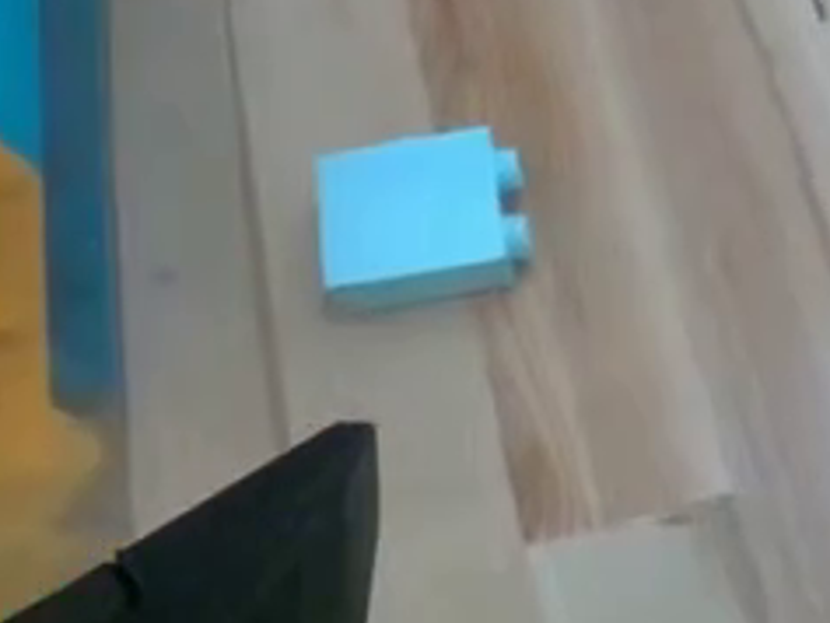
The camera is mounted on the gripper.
Q1. I need the width of the small light-blue brick @ (422, 239).
A1. 4.0 centimetres

Q2. Work out how far the small light-blue brick @ (422, 239) is from the camera's viewpoint.
A2. 24.1 centimetres

